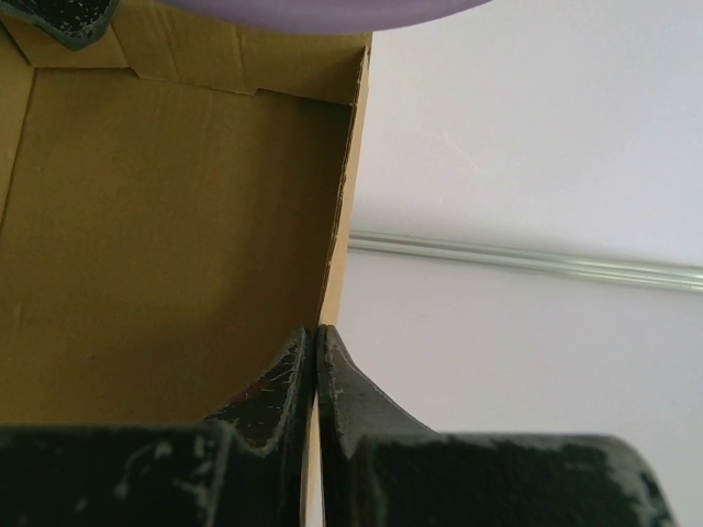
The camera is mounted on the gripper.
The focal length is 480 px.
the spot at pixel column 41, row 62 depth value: 17.4 cm
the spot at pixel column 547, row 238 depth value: 79.8 cm
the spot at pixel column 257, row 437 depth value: 6.7 cm
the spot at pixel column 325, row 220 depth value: 18.0 cm
